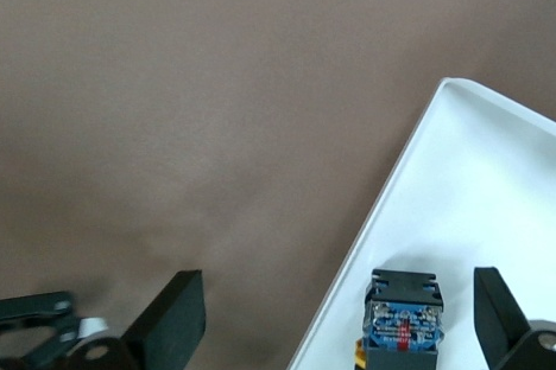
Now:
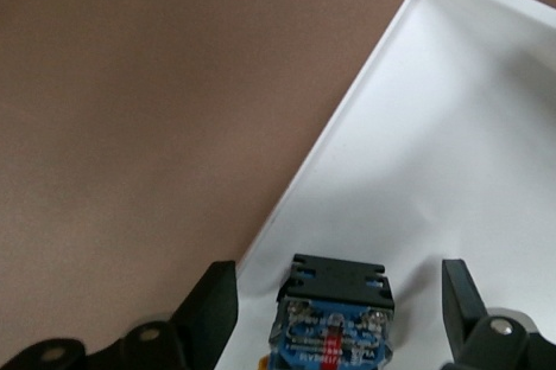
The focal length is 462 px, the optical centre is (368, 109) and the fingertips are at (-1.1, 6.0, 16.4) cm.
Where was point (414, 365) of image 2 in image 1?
[458, 339]
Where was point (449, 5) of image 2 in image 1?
[466, 94]
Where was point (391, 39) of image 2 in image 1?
[426, 121]
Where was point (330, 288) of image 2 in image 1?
[399, 293]
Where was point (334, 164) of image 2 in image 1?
[394, 207]
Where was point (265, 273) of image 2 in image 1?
[354, 283]
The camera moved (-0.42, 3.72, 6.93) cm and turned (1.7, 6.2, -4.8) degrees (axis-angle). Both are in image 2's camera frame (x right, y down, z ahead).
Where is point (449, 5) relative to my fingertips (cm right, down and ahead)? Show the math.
Same point in image 1: (466, 94)
Lens distortion: small
With the camera's turn undone = (466, 94) rotated by (-1.7, -6.2, 4.8) degrees = (415, 114)
Shift in y = 114 − 5 = 109 px
Pixels from centre = 114 − 109 = 5 px
Depth = (focal length × move down − pixels from centre × move ahead) / shift = (462 × 3.72 − 5 × 6.93) / 109 = (1718.64 − 34.65) / 109 = 1683.99 / 109 = 15.4 cm
Right of the camera = (x − centre x) × depth / focal length = (449 − 368) × 15.4 / 462 = 2.7 cm
Down from the camera = (y − centre y) × depth / focal length = (5 − 109) × 15.4 / 462 = -3.5 cm
From the fingertips = (right, down, depth) − fingertips = (2.7, -3.5, 15.4) − (-1.1, 6.0, 16.4) = (3.8, -9.5, -1.0) cm
Between the fingers? no
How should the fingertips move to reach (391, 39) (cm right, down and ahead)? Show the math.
Same point in image 1: (426, 121)
Lens distortion: small
With the camera's turn undone = (426, 121) rotated by (-1.7, -6.2, 4.8) degrees = (374, 137)
Shift in y = 137 − 39 = 98 px
Pixels from centre = 137 − 109 = 28 px
Depth = (focal length × move down − pixels from centre × move ahead) / shift = (462 × 3.72 − 28 × 6.93) / 98 = (1718.64 − 194.04) / 98 = 1524.6 / 98 = 15.6 cm
Right of the camera = (x − centre x) × depth / focal length = (391 − 368) × 15.6 / 462 = 0.8 cm
Down from the camera = (y − centre y) × depth / focal length = (39 − 109) × 15.6 / 462 = -2.4 cm
From the fingertips = (right, down, depth) − fingertips = (0.8, -2.4, 15.6) − (-1.1, 6.0, 16.4) = (1.9, -8.4, -0.8) cm
Between the fingers? no
